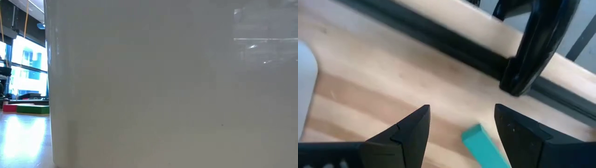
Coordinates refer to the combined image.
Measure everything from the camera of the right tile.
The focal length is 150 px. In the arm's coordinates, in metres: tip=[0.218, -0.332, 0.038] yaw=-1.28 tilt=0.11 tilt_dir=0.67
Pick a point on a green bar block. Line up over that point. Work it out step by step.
Green bar block: pixel (480, 142)
Where the gripper would land: (461, 91)
Gap right in the image ≈ 0.020 m
Gap up in the image ≈ -0.050 m
Image right, in the arm's axes = (cos(yaw), sin(yaw)) = (cos(-1.28), sin(-1.28)) = (0.287, -0.958)
Image up, in the arm's axes = (-sin(yaw), cos(yaw)) = (0.958, 0.287)
Move = gap right × image right + gap up × image up = 0.020 × (0.287, -0.958) + (-0.050) × (0.958, 0.287) = (-0.042, -0.034) m
Goal = tip + move = (0.218, -0.332) + (-0.042, -0.034) = (0.176, -0.366) m
Length of the move = √((-0.042)² + (-0.034)²) = 0.054 m
Lined up already (within 0.02 m)? 0.054 ≥ 0.02, so no
